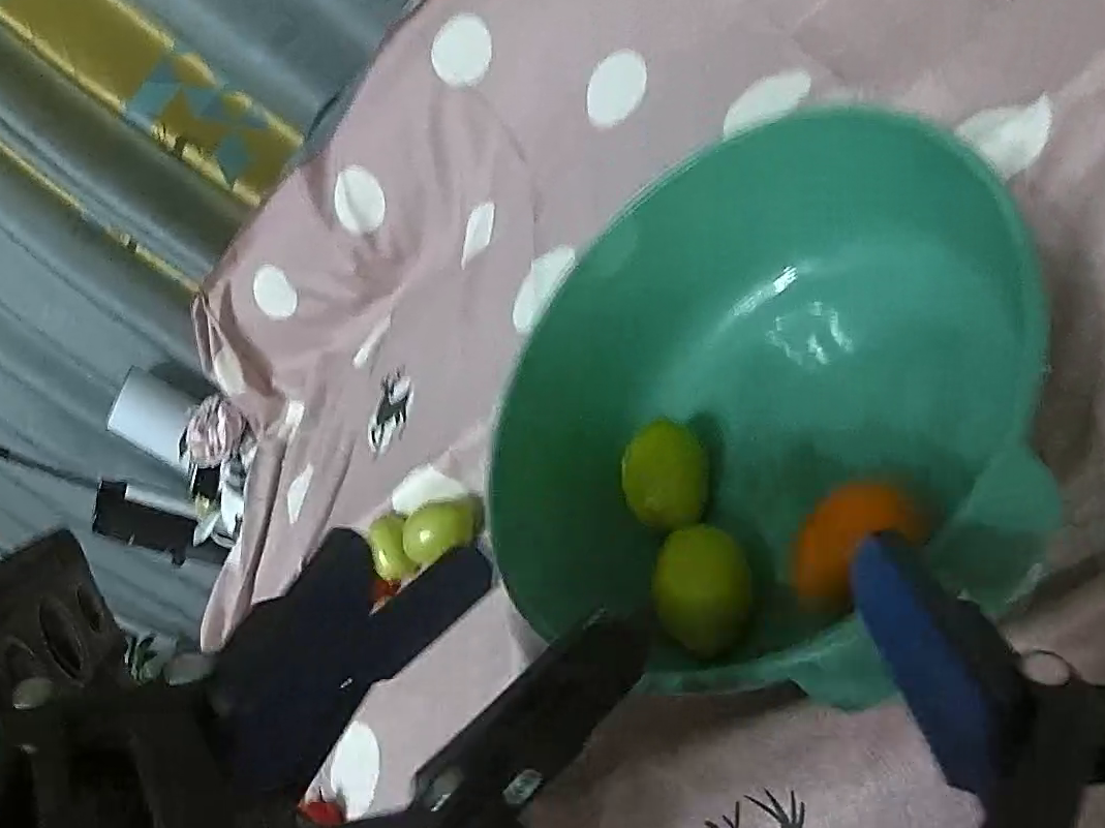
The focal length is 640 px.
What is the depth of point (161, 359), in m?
1.16
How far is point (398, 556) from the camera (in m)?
0.38
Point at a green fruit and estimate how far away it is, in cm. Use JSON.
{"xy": [699, 584], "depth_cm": 19.8}
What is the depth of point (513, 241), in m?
0.52
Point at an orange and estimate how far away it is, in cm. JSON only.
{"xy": [854, 510], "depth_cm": 16.4}
